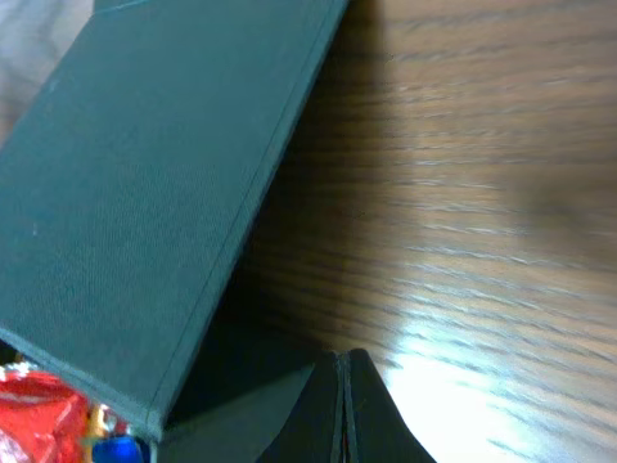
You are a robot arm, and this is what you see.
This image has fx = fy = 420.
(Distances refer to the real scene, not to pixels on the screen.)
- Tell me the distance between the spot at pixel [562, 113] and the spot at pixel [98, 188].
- 6.5 inches
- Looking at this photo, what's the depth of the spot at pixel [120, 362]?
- 4.7 inches
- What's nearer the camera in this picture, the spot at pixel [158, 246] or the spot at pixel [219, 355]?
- the spot at pixel [158, 246]
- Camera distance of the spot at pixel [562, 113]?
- 4.8 inches
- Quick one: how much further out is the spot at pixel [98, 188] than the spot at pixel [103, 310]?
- 1.3 inches
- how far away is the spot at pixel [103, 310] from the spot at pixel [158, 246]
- 1.0 inches
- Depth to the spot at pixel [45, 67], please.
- 12.3 inches
